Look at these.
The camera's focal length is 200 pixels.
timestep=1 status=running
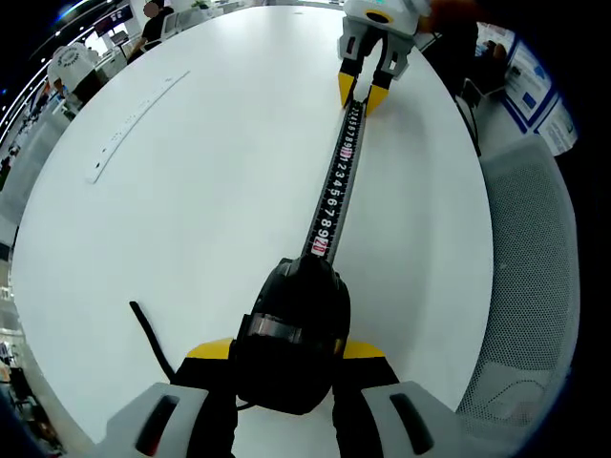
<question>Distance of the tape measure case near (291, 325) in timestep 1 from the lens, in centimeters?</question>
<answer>7.3 centimeters</answer>
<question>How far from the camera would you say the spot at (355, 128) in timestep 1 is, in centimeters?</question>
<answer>19.7 centimeters</answer>
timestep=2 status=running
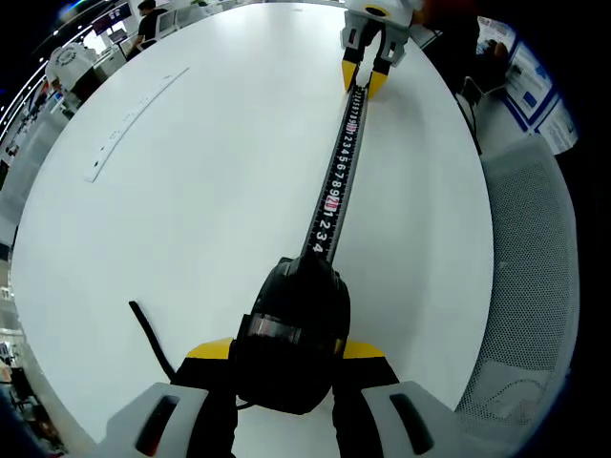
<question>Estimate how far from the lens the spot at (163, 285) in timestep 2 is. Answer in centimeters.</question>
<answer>15.3 centimeters</answer>
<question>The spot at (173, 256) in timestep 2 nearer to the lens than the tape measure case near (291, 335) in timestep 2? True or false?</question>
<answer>False</answer>
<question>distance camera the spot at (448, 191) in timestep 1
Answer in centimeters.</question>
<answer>19.1 centimeters</answer>
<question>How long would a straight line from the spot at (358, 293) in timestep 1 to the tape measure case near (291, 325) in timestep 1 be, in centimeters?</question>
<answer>10.2 centimeters</answer>
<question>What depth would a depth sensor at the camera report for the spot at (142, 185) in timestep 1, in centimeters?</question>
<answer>18.4 centimeters</answer>
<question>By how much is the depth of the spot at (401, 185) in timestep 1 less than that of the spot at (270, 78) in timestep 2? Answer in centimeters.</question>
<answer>4.3 centimeters</answer>
